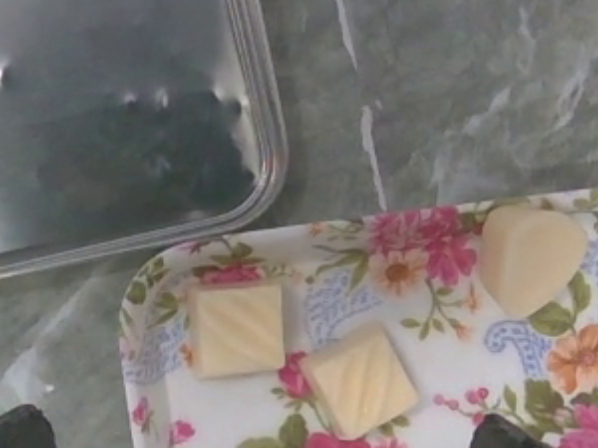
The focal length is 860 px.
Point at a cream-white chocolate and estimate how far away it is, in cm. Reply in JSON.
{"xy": [533, 237], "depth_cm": 23.4}
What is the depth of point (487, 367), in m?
0.258
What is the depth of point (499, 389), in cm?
25.9
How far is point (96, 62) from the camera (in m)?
0.238
